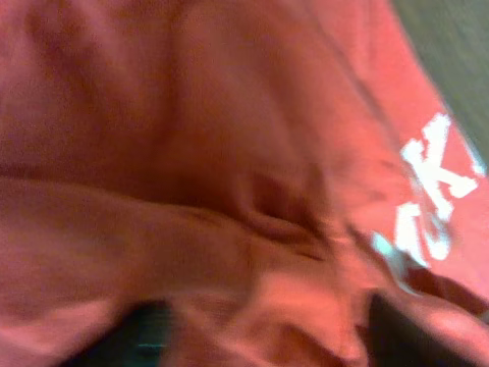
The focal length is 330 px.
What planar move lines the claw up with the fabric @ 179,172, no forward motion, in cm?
left 3.1 cm, up 2.5 cm
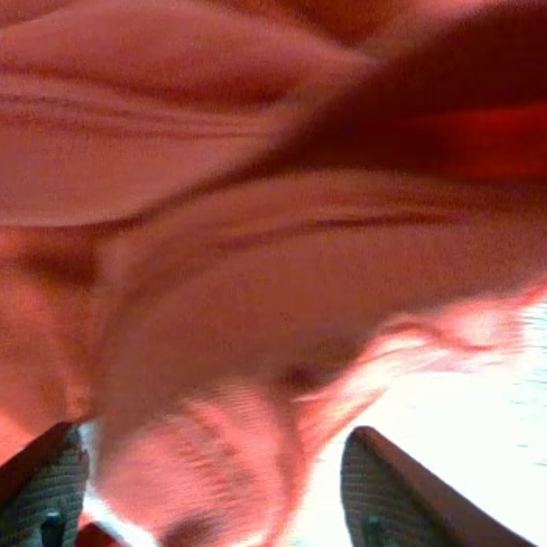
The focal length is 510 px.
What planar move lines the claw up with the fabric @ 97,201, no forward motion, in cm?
left 3.1 cm, up 3.1 cm
